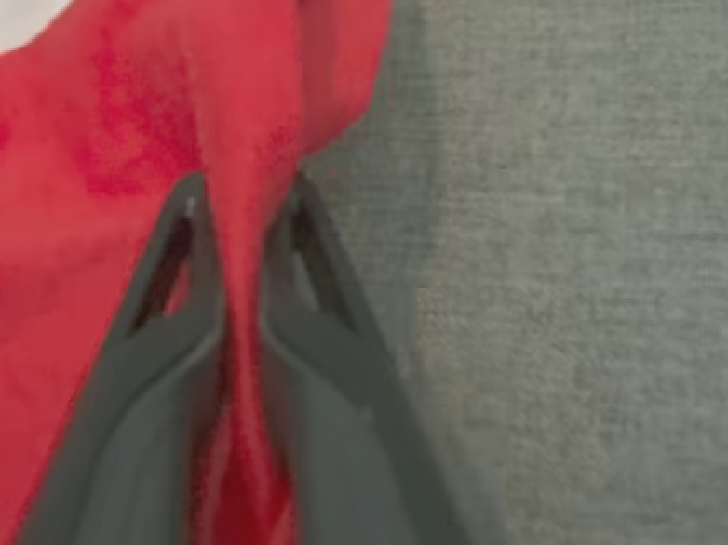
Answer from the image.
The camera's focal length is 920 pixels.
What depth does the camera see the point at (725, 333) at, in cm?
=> Depth: 12.4 centimetres.
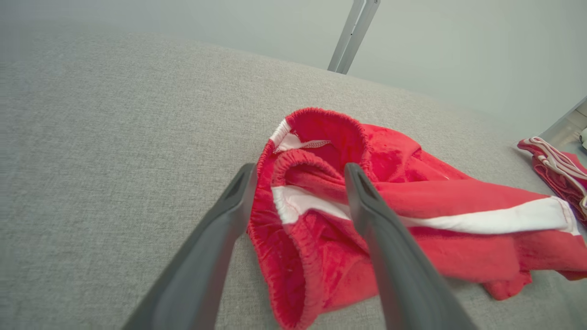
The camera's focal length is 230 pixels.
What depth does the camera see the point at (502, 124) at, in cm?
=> Depth: 50.8 centimetres.
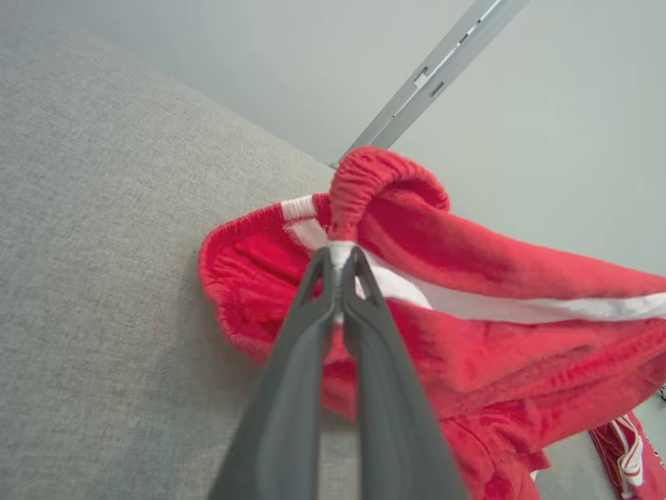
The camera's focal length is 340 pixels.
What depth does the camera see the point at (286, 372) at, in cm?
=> Depth: 6.5 centimetres.
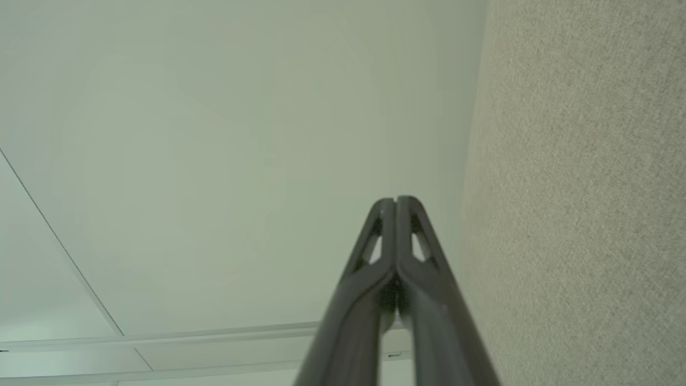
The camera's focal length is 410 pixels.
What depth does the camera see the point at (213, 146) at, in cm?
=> Depth: 89.4 centimetres.
